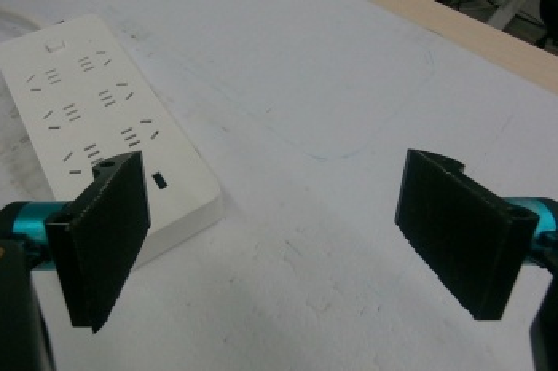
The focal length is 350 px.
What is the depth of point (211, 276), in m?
0.206
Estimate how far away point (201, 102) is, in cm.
27.9
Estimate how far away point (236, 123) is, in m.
0.268
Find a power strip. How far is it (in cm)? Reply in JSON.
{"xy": [96, 117], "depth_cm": 22.8}
